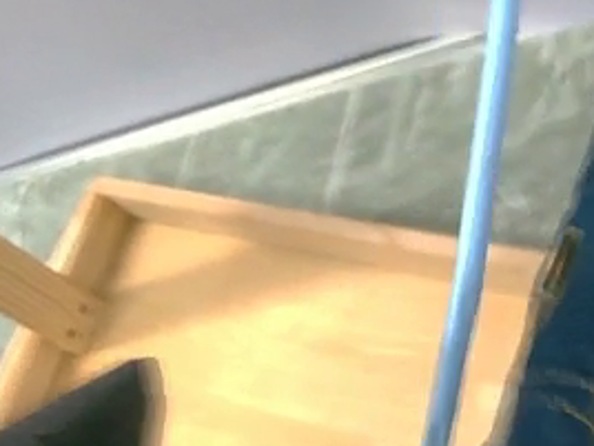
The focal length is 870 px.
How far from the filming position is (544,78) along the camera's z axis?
2.200 ft

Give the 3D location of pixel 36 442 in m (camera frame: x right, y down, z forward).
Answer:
(-0.031, 0.027, 0.108)

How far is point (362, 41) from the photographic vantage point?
74.4 centimetres

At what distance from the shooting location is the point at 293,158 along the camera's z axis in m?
0.74

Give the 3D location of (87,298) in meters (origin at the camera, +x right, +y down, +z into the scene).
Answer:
(-0.166, 0.061, 0.721)

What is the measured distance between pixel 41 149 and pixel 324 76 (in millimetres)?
293

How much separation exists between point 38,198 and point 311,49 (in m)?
0.29

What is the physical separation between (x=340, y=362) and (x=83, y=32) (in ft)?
1.12

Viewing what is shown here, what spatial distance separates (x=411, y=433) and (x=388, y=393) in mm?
34

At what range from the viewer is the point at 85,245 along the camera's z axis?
0.74m

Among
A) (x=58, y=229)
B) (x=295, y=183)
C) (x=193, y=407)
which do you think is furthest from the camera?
(x=58, y=229)

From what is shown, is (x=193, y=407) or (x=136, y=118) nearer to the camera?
(x=193, y=407)

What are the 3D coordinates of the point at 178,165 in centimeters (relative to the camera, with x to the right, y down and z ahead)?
(-10.2, -5.0, 79.2)

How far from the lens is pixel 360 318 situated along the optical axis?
2.094ft

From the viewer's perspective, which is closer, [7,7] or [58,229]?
[7,7]

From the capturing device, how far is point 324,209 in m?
0.70

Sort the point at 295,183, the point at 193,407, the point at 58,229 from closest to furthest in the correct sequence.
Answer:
1. the point at 193,407
2. the point at 295,183
3. the point at 58,229

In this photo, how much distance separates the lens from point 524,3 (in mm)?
676

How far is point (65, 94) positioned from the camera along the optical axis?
0.80 m

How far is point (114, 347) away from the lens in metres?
0.72

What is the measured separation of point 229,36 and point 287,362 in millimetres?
278

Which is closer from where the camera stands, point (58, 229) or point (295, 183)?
point (295, 183)

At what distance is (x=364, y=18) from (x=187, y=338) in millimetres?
295
